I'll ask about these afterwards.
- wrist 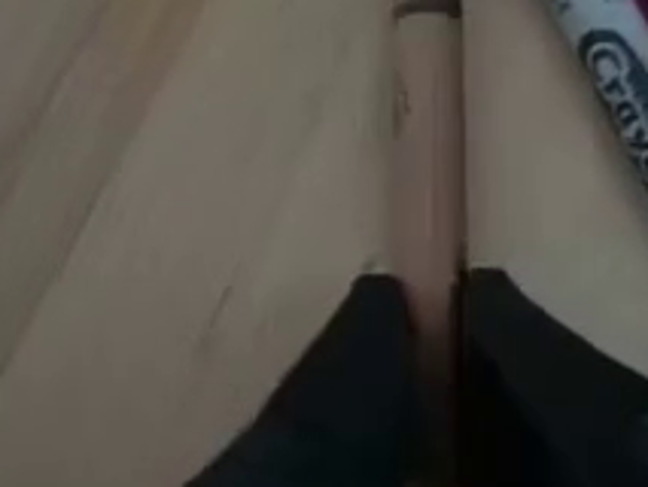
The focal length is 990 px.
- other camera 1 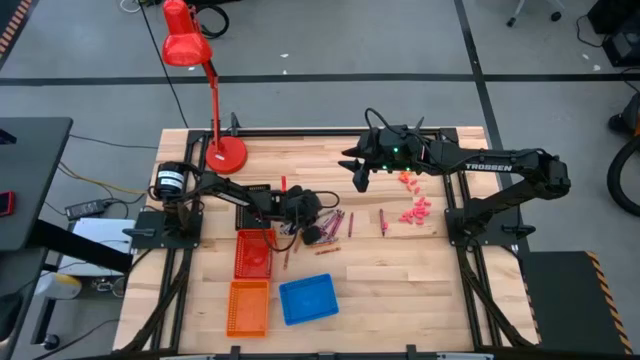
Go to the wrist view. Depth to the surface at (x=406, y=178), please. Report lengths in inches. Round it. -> Around 4 inches
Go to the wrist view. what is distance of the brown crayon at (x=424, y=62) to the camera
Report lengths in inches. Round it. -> Around 4 inches
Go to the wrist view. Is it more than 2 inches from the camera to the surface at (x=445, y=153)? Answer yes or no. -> Yes
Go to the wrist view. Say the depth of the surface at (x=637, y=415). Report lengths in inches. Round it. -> Around 3 inches
